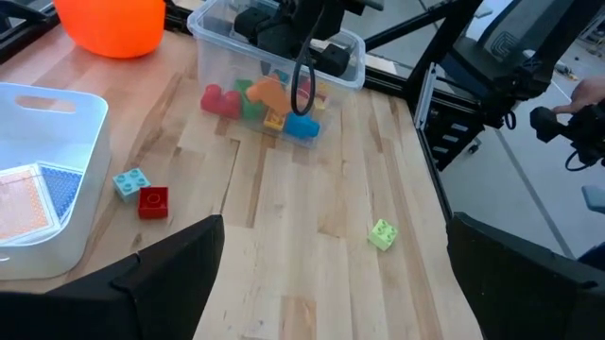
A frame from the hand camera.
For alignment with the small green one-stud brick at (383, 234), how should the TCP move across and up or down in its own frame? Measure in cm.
right 10.0 and down 17.6
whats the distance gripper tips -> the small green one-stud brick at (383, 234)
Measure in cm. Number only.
34.7
